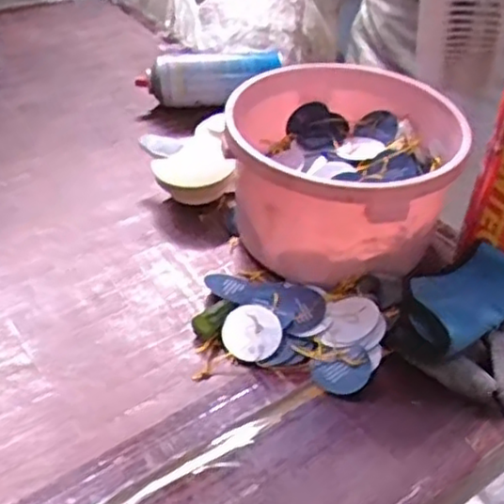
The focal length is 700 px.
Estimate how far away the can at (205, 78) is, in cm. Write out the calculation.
Opposite edges: (146, 70), (282, 65)
Real span ≈ 17.2 cm
Span in pixels = √((282 - 146)² + (70 - 65)²) = 136 px
Depth = focal length × real span / span in pixels = 700 × 17.2 / 136 = 88.5 cm
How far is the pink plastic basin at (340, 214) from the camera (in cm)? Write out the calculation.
Opposite edges: (225, 141), (472, 141)
Real span ≈ 24.2 cm
Span in pixels = 472 - 225 = 247 px
Depth = focal length × real span / span in pixels = 700 × 24.2 / 247 = 68.6 cm
